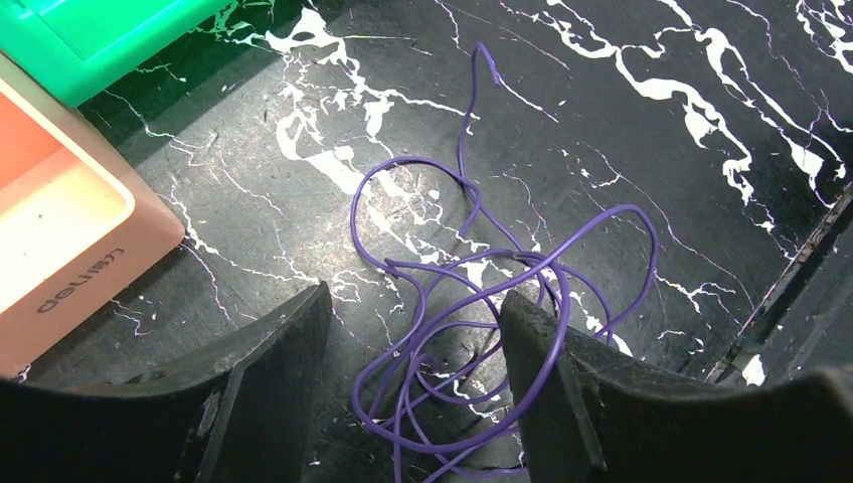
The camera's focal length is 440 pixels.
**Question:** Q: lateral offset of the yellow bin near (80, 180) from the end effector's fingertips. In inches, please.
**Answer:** 5.2 inches left

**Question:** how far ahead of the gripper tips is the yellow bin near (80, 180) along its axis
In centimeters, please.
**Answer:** 4.8 centimeters

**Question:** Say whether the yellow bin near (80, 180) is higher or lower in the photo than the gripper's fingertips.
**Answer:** higher

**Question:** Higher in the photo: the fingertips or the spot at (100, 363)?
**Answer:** the fingertips

